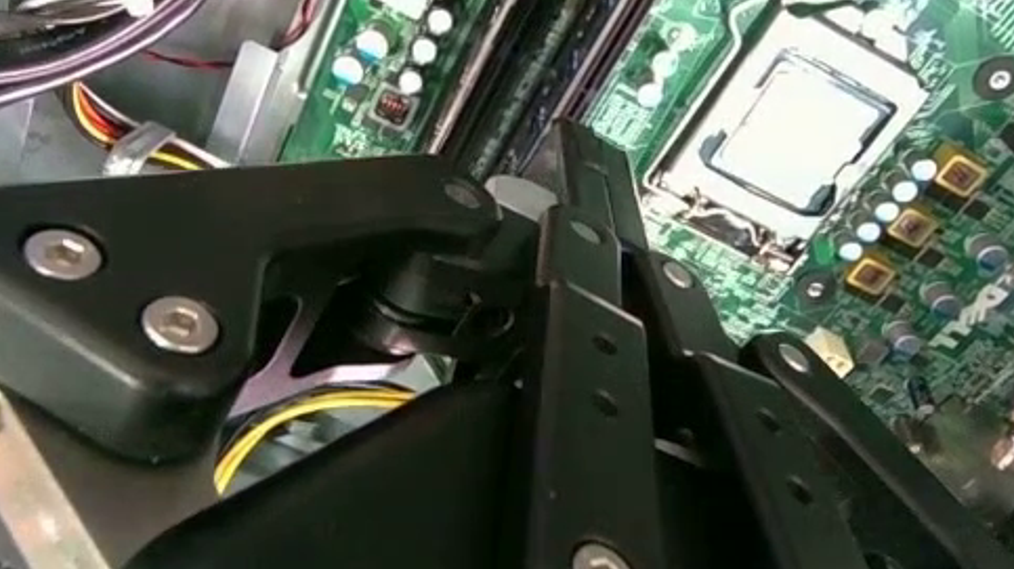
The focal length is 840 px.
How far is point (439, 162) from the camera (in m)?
0.119
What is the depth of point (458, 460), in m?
0.076
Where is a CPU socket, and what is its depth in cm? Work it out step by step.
Position in the image: (807, 106)
Edges: (728, 241), (847, 29)
Size in pixels = sqrt((847 - 728)**2 + (241 - 29)**2) = 243 px
True size ~ 6.5 cm
Depth = focal length * true size / size in pixels = 840 * 6.5 / 243 = 22.5 cm
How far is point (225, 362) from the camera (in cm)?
7.1
